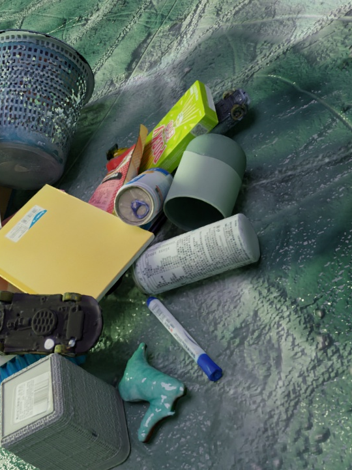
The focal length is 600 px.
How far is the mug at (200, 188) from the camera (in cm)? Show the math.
Edges: (222, 134), (188, 230)
Real size ≈ 12.9 cm
Size in pixels = √((222 - 188)² + (230 - 134)²) = 102 px
Distance = focal length × real size / size in pixels = 600 × 12.9 / 102 = 75.9 cm
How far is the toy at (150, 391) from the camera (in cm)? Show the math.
Edges: (126, 363), (174, 414)
Real size ≈ 7.4 cm
Size in pixels = √((174 - 126)² + (414 - 363)²) = 70 px
Distance = focal length × real size / size in pixels = 600 × 7.4 / 70 = 63.4 cm
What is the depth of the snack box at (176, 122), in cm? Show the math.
Edges: (210, 92), (140, 171)
Real size ≈ 14.9 cm
Size in pixels = √((210 - 140)² + (171 - 92)²) = 106 px
Distance = focal length × real size / size in pixels = 600 × 14.9 / 106 = 84.3 cm
